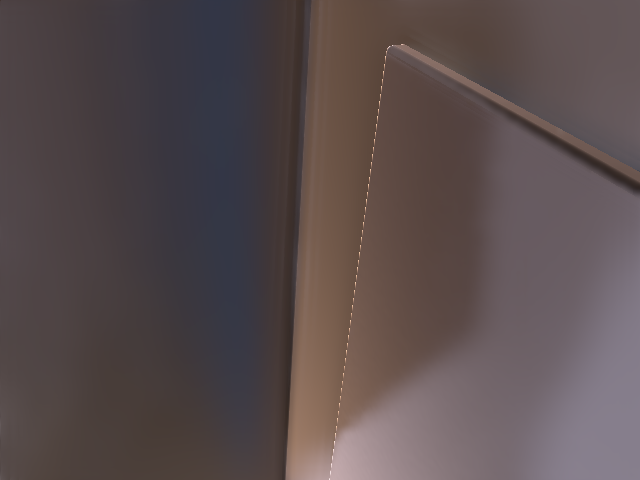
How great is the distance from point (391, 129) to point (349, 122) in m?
0.035

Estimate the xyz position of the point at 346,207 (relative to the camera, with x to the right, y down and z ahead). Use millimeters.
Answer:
(9, -11, 195)

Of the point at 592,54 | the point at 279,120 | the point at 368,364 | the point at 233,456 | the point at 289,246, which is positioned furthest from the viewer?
the point at 233,456

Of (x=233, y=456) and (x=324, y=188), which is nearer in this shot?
(x=324, y=188)

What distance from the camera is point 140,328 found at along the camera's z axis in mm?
239

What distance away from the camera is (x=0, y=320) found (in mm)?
209

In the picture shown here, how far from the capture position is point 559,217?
10.1cm

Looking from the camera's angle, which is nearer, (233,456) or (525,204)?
(525,204)

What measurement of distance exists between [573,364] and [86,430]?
229 mm

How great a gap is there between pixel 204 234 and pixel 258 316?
5.8cm

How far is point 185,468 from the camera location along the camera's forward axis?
1.004ft

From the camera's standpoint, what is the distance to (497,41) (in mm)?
114

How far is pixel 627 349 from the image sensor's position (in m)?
0.093

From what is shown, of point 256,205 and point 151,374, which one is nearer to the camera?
point 256,205

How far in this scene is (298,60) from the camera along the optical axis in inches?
7.93

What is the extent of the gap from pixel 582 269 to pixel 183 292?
0.175 m

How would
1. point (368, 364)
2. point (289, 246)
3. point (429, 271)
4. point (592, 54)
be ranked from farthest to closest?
1. point (289, 246)
2. point (368, 364)
3. point (429, 271)
4. point (592, 54)

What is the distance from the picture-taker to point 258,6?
18.5cm

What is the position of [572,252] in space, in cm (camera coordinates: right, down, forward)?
(4.6, 0.2, 10.0)

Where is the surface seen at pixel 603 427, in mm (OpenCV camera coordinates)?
(52, 34, 101)

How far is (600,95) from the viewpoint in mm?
95

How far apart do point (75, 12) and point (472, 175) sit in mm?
126

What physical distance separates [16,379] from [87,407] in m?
0.036
